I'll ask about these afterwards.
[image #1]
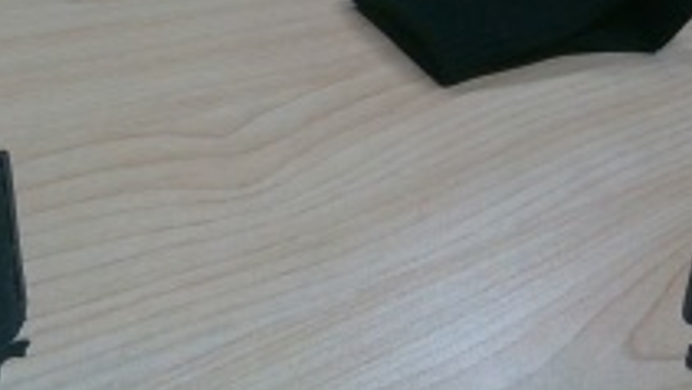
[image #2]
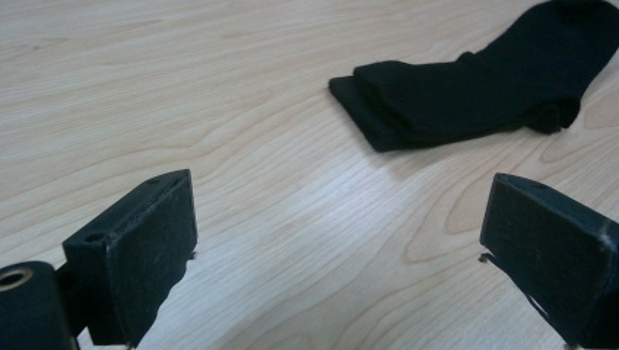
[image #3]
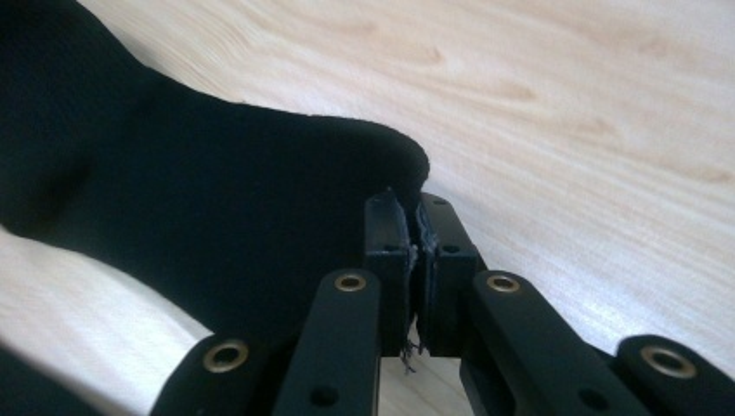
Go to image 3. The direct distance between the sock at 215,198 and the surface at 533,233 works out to one hundred thirty-two millimetres.
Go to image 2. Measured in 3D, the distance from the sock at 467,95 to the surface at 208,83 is one hundred seventy-seven millimetres.
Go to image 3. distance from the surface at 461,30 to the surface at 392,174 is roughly one hundred twelve millimetres
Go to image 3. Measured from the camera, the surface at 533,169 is one hundred sixty-two millimetres away.
